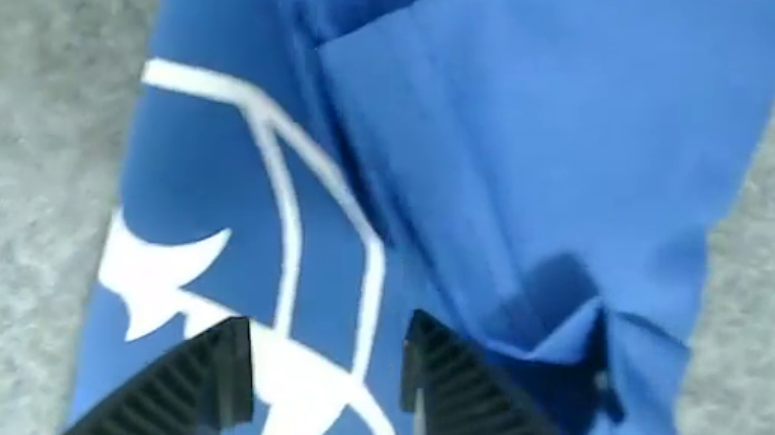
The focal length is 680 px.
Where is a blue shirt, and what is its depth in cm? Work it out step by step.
Pixel: (348, 182)
Edges: (112, 219), (718, 219)
Span in pixels = 718 − 112 = 606 px
Real span ≈ 14.0 cm
Distance from the camera = focal length × real span / span in pixels = 680 × 14.0 / 606 = 15.7 cm
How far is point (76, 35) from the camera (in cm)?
16.1
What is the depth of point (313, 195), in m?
0.16
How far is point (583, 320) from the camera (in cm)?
14.5
